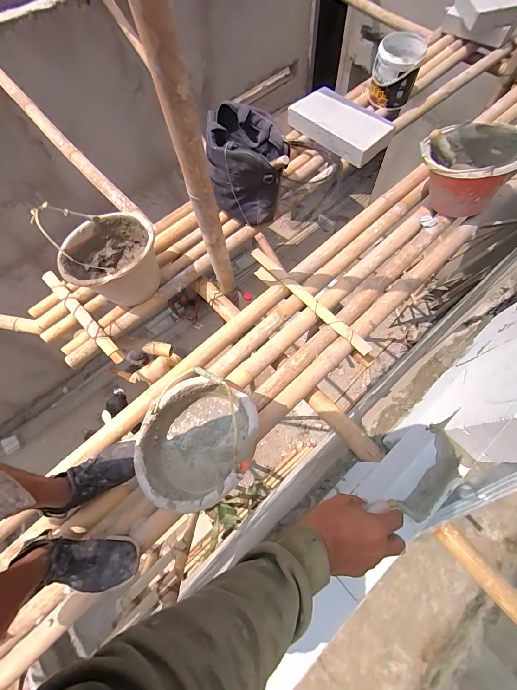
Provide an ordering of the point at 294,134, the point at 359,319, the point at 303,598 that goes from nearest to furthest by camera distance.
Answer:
the point at 303,598, the point at 359,319, the point at 294,134

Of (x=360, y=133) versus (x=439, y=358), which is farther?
(x=360, y=133)

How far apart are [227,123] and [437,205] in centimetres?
80.1

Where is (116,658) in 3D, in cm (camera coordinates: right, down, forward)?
(-11.0, 24.2, 25.0)

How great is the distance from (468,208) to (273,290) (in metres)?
0.747

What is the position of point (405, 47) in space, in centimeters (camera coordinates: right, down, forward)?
(61.3, -123.9, 126.4)

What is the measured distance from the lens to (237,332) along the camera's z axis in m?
1.032

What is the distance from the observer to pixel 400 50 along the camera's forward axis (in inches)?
50.72

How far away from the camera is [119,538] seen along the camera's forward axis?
82.4 cm

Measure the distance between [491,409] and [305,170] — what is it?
3.893 feet

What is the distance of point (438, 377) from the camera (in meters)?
0.974

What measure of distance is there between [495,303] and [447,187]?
1.697 feet

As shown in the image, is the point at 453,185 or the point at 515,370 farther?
the point at 453,185

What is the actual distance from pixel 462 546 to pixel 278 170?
3.894 feet

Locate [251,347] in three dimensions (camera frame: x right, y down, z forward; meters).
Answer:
(-0.022, 0.006, 0.997)

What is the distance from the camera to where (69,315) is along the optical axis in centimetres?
107.1

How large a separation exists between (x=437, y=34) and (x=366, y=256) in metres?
1.581

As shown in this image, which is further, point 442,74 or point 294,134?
point 442,74

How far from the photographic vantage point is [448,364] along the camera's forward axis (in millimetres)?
1005

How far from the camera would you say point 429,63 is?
63.76 inches

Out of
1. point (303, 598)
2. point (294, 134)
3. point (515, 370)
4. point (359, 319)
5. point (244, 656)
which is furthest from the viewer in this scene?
point (294, 134)

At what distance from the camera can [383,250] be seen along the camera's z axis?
42.83 inches

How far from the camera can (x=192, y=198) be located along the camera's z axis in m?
0.728
